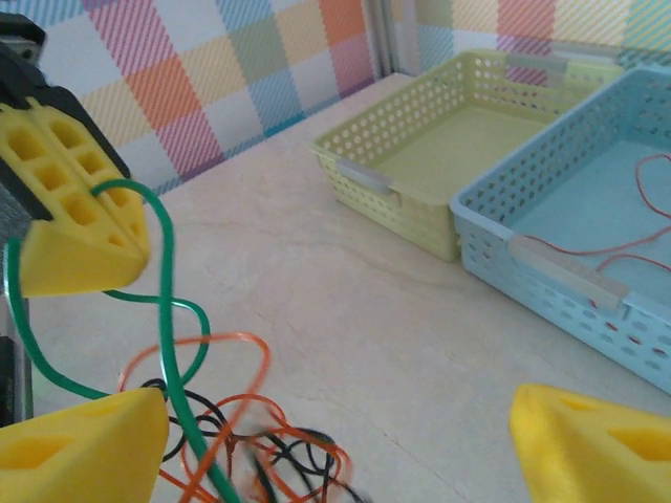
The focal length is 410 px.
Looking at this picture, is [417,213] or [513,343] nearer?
[513,343]

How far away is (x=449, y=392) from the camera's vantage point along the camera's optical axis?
31.1cm

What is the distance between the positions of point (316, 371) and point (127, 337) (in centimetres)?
22.2

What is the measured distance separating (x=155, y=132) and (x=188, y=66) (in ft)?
0.381

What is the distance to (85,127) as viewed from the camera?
15.0 cm

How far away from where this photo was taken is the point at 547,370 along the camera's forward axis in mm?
305

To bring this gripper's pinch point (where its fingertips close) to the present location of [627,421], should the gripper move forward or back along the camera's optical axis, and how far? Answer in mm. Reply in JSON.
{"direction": "back", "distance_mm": 22}

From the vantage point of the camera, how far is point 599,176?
433 millimetres

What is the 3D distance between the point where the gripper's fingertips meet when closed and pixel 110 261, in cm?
9.3

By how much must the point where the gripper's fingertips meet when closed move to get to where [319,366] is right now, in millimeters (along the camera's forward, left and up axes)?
(263, 11, -63)

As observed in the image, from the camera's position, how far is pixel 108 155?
0.153 metres

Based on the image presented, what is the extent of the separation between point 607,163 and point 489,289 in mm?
219

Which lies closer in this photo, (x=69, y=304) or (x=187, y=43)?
(x=69, y=304)

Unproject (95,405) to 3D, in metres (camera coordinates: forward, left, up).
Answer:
(0.082, 0.047, -0.030)

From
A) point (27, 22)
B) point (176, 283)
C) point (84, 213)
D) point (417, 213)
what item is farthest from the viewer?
point (176, 283)

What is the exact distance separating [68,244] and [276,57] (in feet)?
2.220

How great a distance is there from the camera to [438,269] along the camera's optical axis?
1.319 feet

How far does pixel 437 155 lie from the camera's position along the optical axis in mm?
540

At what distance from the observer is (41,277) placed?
12.8cm

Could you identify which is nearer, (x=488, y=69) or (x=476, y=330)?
(x=476, y=330)

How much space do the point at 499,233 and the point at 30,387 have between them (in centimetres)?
47.9

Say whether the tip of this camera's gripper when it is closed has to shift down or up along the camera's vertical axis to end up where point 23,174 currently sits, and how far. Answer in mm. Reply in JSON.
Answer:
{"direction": "up", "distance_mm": 58}

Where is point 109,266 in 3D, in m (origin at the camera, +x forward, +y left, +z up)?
(0.139, 0.075, -0.005)

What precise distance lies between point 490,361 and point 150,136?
60.2 centimetres

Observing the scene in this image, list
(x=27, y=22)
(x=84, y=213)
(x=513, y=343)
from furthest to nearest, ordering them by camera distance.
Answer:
1. (x=513, y=343)
2. (x=27, y=22)
3. (x=84, y=213)

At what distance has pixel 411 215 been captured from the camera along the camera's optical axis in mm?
399

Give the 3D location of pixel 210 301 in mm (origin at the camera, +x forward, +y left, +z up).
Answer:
(448, 131, -53)
